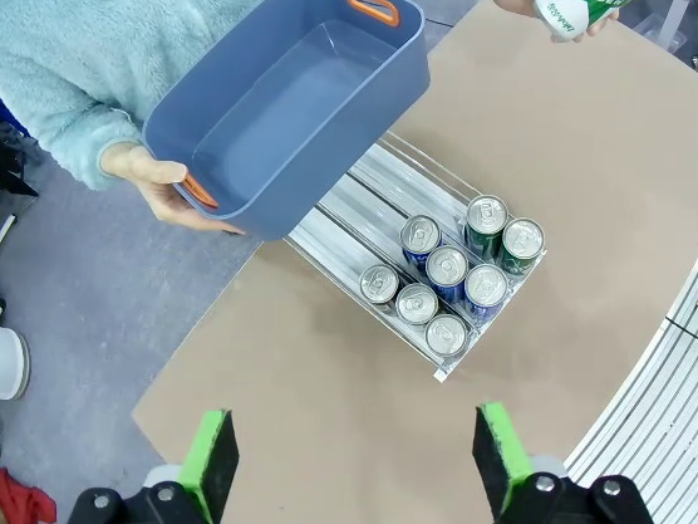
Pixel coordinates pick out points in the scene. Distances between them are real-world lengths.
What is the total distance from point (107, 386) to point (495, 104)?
6.249 ft

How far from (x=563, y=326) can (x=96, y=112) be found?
73.3cm

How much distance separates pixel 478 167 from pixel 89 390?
194.5cm

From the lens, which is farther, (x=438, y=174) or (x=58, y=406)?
(x=58, y=406)

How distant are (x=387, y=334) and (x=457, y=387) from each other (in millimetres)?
132

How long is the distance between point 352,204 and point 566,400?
45.4cm

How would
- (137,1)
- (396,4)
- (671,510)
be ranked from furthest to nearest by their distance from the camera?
(671,510), (137,1), (396,4)

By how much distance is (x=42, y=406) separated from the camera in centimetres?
185.3

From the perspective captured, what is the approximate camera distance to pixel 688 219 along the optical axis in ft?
1.938

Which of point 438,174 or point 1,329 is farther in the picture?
point 1,329

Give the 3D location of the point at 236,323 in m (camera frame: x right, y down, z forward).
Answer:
(-0.189, 0.103, 0.738)

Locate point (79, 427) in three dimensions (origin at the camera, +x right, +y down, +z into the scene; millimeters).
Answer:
(-1277, 772, 1769)

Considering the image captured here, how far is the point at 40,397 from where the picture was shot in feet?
6.126

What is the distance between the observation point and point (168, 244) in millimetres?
1888

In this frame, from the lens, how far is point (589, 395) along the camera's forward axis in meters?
0.576

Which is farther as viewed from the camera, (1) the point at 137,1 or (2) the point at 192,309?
(2) the point at 192,309

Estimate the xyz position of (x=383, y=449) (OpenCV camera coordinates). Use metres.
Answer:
(0.051, 0.278, 0.631)

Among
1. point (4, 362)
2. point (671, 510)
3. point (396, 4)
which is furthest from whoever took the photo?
point (4, 362)

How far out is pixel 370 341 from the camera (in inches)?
26.59

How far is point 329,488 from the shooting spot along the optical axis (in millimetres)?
634

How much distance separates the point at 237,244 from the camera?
5.926 feet

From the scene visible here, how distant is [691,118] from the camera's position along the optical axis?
0.623 meters

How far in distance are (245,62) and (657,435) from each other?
2.920 ft
